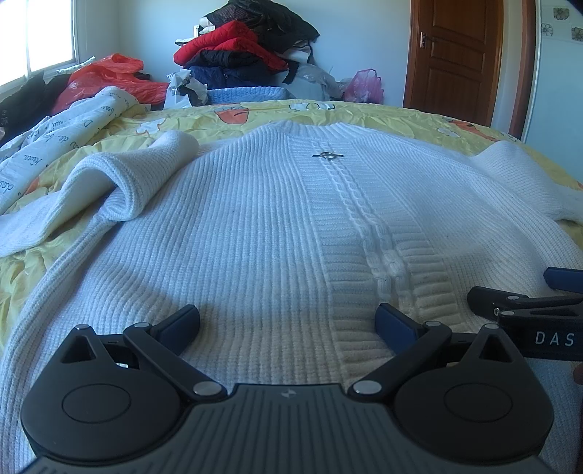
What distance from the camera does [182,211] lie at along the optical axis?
8.12 inches

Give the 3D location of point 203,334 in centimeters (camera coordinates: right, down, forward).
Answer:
(-4.4, 4.8, 13.1)

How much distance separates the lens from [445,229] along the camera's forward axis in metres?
0.199

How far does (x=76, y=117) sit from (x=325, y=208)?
550mm

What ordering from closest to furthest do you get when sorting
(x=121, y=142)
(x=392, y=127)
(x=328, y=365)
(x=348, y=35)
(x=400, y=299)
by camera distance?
1. (x=328, y=365)
2. (x=400, y=299)
3. (x=121, y=142)
4. (x=392, y=127)
5. (x=348, y=35)

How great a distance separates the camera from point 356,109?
52.8cm

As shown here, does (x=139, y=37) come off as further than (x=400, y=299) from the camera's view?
Yes

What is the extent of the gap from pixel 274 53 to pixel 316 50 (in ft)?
1.785

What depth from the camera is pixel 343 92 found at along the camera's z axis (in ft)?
5.559

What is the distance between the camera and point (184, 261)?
17.0 centimetres

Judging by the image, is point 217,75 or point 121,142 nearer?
point 121,142

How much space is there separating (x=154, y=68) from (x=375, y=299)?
2.689 meters

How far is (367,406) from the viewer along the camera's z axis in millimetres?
51

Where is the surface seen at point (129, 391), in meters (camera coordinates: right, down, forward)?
(-0.038, 0.036, 0.050)

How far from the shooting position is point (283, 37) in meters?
1.399

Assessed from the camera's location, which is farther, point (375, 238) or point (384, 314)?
point (375, 238)

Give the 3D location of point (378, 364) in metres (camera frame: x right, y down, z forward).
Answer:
(0.044, 0.059, 0.115)

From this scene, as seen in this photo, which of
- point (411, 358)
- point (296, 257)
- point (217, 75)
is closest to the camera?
point (411, 358)

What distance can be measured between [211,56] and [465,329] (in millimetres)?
1665

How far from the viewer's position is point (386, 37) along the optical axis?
1.562 meters

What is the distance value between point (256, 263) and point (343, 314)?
0.064 meters

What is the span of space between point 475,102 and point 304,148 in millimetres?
2313

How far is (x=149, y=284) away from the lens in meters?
0.153
